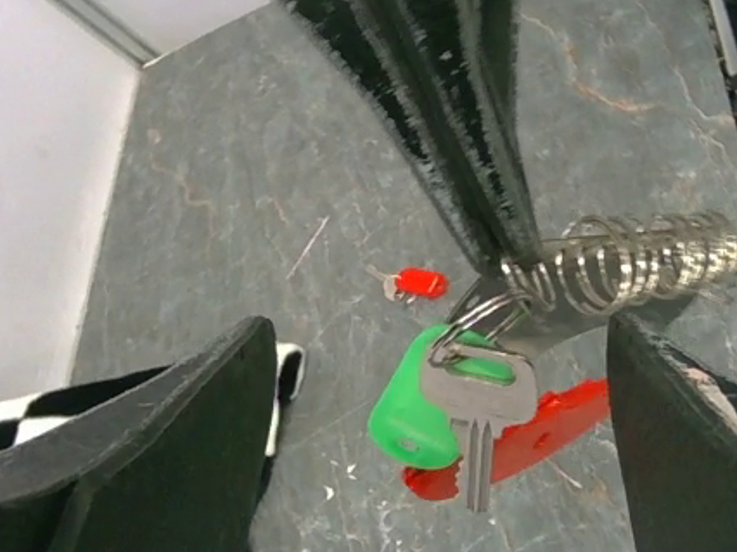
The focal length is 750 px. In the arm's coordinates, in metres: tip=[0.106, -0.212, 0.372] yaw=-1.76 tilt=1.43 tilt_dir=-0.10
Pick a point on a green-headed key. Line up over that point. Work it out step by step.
Green-headed key: at (438, 410)
Going straight down, the gripper lands at: (442, 336)
Offset right in the image ≈ -0.009 m
Offset up in the image ≈ -0.010 m
Image right, in the arm's axes = (cos(yaw), sin(yaw)) = (cos(-1.76), sin(-1.76)) = (-0.188, -0.982)
Image up, in the arm's axes = (-sin(yaw), cos(yaw)) = (0.982, -0.188)
Move = offset right × image right + offset up × image up = -0.009 × (-0.188, -0.982) + (-0.010) × (0.982, -0.188) = (-0.008, 0.011) m
New position = tip + move = (0.106, -0.212) + (-0.008, 0.011) = (0.098, -0.201) m
Length of the move = √((-0.008)² + 0.011²) = 0.014 m
Lined up to begin with (within 0.02 m)? 0.014 < 0.02, so yes
